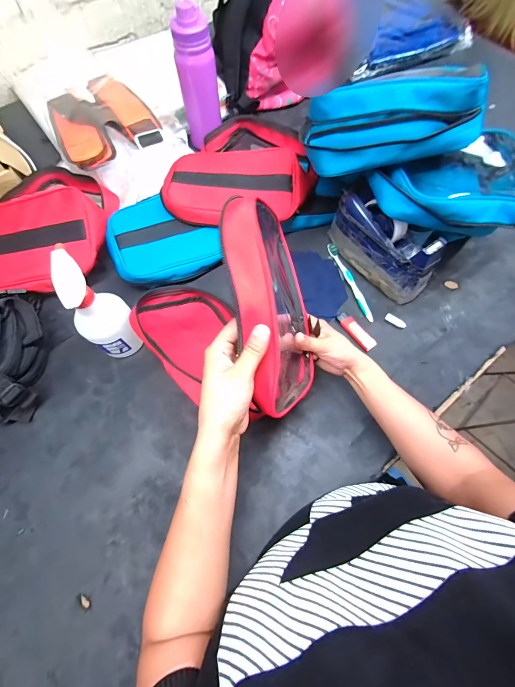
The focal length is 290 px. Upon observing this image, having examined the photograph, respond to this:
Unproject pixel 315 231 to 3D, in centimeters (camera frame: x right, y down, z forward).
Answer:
(11.9, -23.0, 60.7)

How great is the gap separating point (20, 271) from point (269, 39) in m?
0.683

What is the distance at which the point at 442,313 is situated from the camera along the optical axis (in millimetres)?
541

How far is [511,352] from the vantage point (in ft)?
4.540

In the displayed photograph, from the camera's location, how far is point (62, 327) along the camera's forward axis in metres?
0.545

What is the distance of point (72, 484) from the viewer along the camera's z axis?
0.436 meters

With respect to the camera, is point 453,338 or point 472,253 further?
point 472,253

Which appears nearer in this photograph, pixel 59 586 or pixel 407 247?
pixel 59 586

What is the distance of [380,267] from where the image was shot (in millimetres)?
527

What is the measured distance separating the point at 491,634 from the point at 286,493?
0.294 meters

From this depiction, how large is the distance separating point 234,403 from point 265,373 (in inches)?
2.01

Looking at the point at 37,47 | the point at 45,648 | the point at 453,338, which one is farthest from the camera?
the point at 37,47

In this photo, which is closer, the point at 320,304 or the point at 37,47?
the point at 320,304

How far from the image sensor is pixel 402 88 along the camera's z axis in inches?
16.05

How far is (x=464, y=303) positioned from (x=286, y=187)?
15.51 inches

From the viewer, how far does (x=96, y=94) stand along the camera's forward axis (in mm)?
662

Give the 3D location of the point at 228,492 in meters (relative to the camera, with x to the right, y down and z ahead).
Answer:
(-0.028, 0.144, 0.285)

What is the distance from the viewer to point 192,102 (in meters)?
0.626

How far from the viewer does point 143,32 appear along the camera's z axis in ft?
2.817

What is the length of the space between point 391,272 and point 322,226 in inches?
7.04

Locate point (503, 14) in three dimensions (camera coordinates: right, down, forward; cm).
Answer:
(103.6, -138.1, 124.1)

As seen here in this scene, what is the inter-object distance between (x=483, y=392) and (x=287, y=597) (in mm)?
1433

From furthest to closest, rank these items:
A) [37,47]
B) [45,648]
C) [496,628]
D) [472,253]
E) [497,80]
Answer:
1. [497,80]
2. [37,47]
3. [472,253]
4. [45,648]
5. [496,628]
